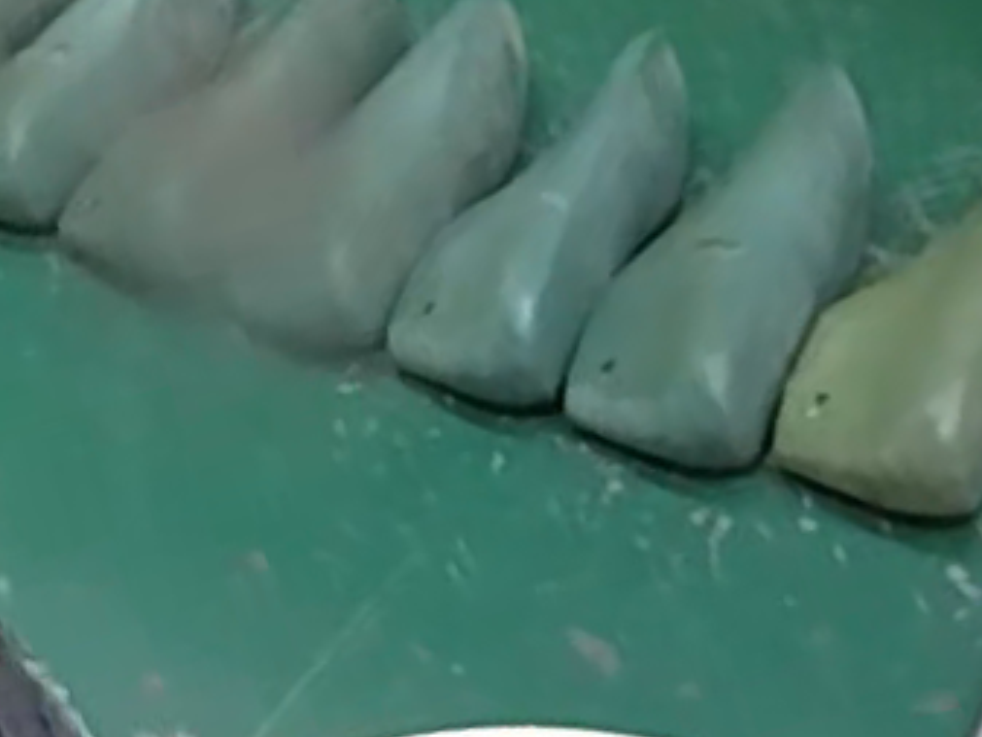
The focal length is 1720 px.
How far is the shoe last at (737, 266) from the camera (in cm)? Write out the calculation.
Opposite edges: (838, 65), (639, 455)
Actual size ≈ 20.1 cm
Size in the image = √((838 − 639)² + (455 − 65)²) = 438 px
Depth = focal length × actual size / size in the image = 1720 × 20.1 / 438 = 78.9 cm
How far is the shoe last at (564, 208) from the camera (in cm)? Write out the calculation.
Opposite edges: (659, 33), (441, 387)
Actual size ≈ 20.1 cm
Size in the image = √((659 − 441)² + (387 − 33)²) = 416 px
Depth = focal length × actual size / size in the image = 1720 × 20.1 / 416 = 83.1 cm
